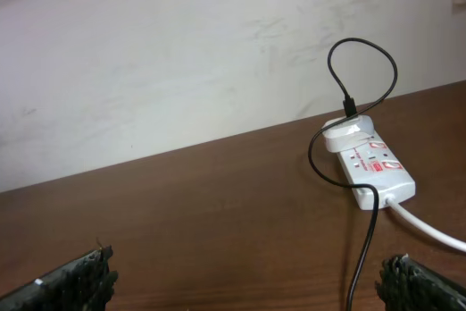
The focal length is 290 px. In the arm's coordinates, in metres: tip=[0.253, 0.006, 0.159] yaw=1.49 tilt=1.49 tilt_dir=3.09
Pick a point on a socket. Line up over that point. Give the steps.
Socket: pixel (373, 163)
Going straight down, the gripper lands: below the picture
Offset right in the picture ≈ 0.119 m
Offset up in the picture ≈ 0.257 m
Picture right, in the arm's axes = (cos(yaw), sin(yaw)) = (cos(1.49), sin(1.49)) = (0.081, 0.997)
Picture up, in the arm's axes = (-sin(yaw), cos(yaw)) = (-0.997, 0.081)
Move = offset right × picture right + offset up × picture up = 0.119 × (0.081, 0.997) + 0.257 × (-0.997, 0.081) = (-0.247, 0.139) m
Goal = tip + move = (0.253, 0.006) + (-0.247, 0.139) = (0.006, 0.145) m
Distance to move = √((-0.247)² + 0.139²) = 0.283 m
Already lined up (within 0.02 m)? 0.283 ≥ 0.02, so no
